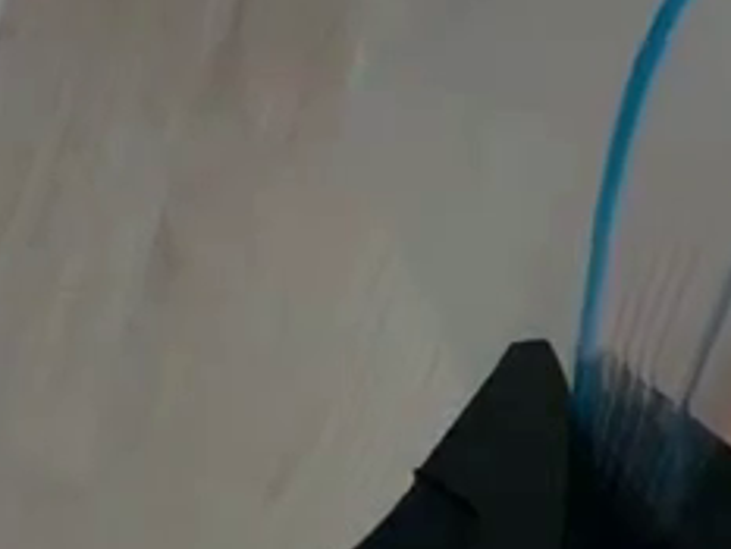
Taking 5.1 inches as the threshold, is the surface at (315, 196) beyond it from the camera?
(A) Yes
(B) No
(A)

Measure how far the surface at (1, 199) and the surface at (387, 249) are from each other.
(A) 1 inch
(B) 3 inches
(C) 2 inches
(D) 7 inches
(B)

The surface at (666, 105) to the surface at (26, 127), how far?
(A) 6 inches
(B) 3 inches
(A)

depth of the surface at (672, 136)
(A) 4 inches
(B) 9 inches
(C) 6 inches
(B)

